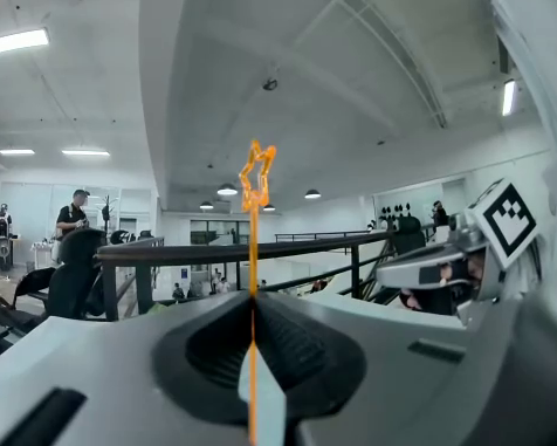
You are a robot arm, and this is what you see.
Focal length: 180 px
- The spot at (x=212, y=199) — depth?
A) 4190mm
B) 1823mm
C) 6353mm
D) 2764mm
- C
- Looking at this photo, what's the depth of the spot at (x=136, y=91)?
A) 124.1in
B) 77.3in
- B
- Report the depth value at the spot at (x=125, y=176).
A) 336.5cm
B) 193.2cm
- A
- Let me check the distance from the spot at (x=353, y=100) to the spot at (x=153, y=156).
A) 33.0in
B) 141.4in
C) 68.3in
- B
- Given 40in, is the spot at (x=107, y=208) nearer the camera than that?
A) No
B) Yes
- A
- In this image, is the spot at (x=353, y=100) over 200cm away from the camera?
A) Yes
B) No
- A
